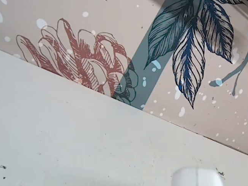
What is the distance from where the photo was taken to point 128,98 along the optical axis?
0.672 meters

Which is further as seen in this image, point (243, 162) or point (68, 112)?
point (243, 162)

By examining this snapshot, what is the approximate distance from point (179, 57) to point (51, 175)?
0.405 meters

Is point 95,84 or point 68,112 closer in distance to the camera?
point 68,112

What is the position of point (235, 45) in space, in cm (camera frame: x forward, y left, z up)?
(64.6, -29.8, 12.1)

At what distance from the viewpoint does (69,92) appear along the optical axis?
0.546 m

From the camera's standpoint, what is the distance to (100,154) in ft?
1.453

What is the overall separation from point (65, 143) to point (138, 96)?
0.936 feet

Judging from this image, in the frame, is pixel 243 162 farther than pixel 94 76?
Yes

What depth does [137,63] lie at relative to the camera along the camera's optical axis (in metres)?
0.634

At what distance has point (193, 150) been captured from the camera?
2.041ft

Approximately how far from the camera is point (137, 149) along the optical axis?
50.3 centimetres

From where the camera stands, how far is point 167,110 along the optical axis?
0.708 meters

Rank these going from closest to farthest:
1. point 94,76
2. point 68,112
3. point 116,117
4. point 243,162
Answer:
point 68,112, point 116,117, point 94,76, point 243,162

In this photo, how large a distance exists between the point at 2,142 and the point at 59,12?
28.2 cm

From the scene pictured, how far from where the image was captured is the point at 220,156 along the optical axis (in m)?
0.675

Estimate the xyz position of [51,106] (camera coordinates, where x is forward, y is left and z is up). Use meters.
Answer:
(0.484, 0.115, -0.022)

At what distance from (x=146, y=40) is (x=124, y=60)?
0.219 feet

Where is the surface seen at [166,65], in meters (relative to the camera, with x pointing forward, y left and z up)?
(0.647, -0.111, 0.065)

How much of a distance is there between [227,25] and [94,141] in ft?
1.382

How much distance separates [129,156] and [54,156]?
5.23 inches

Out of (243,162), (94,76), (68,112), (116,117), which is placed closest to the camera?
(68,112)

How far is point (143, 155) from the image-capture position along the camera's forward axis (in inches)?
19.62
